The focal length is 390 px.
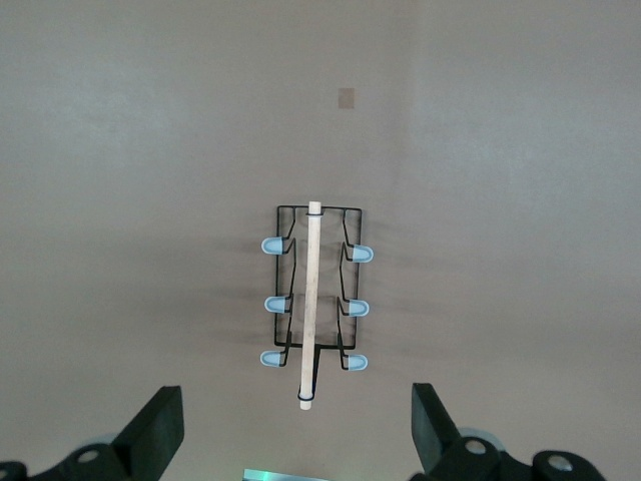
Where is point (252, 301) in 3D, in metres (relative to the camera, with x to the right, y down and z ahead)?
(-0.115, 0.092, 0.633)

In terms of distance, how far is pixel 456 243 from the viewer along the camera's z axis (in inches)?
23.92

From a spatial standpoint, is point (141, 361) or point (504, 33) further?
point (141, 361)

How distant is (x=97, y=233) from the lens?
0.624 metres

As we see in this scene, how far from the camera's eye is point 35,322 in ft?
2.137

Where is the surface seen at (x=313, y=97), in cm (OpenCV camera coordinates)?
(-1.4, -22.0, 58.0)

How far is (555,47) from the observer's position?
558 millimetres

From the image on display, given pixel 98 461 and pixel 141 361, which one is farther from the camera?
pixel 141 361

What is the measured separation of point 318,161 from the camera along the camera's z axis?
1.951ft

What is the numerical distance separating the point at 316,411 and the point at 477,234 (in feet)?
1.294

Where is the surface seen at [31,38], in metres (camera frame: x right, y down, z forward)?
(-0.439, -0.310, 0.580)

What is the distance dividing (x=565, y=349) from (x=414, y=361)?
246 millimetres

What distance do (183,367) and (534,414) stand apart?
0.596 metres

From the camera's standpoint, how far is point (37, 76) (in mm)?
588

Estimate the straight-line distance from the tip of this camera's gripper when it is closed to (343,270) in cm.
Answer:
45.8

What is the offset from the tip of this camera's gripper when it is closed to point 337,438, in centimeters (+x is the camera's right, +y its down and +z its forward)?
(3.3, 27.1, 50.2)

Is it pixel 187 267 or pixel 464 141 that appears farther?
pixel 187 267

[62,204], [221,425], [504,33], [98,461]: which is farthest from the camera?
[221,425]

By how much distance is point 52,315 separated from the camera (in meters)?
0.648

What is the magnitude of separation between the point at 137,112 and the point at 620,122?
2.385 feet

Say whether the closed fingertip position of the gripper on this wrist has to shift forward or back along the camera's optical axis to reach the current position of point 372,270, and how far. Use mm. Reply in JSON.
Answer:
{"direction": "forward", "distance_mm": 454}

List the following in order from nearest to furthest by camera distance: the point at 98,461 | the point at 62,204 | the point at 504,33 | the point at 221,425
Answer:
the point at 98,461 → the point at 504,33 → the point at 62,204 → the point at 221,425

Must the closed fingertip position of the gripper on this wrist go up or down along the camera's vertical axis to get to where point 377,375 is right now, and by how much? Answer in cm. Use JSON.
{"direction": "down", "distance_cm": 15.5}

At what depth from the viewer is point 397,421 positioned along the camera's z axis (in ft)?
2.156

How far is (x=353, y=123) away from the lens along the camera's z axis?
22.99 inches

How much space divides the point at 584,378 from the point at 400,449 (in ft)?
1.075

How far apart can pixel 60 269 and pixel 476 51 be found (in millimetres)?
735
